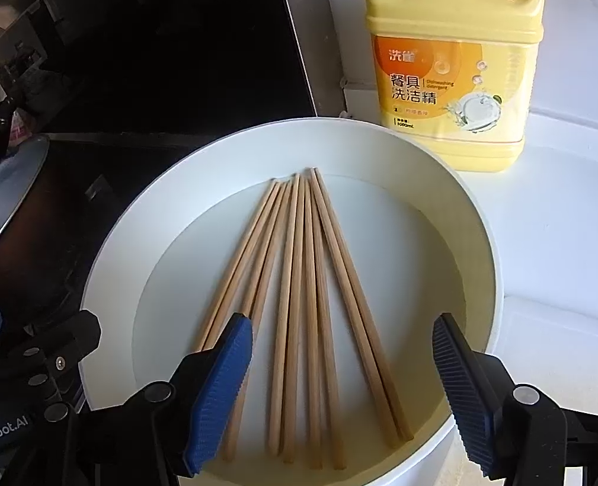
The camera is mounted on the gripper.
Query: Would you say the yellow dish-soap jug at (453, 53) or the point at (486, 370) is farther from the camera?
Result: yellow dish-soap jug at (453, 53)
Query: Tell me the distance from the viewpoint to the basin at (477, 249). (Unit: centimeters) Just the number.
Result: 20.3
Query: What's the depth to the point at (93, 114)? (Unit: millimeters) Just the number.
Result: 527
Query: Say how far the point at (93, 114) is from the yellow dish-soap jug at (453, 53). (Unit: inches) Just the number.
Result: 22.2
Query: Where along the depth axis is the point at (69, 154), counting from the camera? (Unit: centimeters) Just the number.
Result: 59.5
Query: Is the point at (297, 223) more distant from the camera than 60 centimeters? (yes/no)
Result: no
